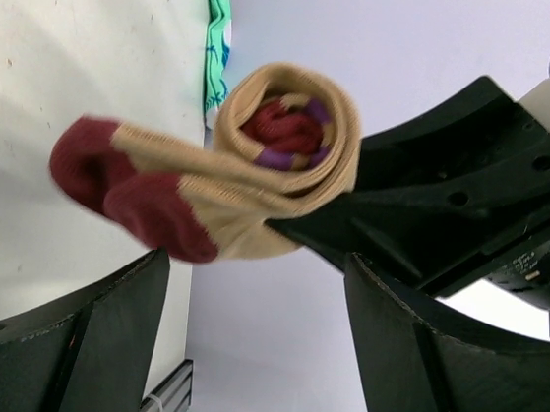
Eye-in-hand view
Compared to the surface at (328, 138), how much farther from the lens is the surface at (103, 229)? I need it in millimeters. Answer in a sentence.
Depth difference is 151 mm.
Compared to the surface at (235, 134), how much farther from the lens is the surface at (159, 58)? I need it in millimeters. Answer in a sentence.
Depth difference is 261 mm.
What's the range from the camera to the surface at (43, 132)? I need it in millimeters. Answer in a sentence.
The camera is 210 mm from the surface at (43, 132).
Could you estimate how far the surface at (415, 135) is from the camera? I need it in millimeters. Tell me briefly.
Close to 193 mm.
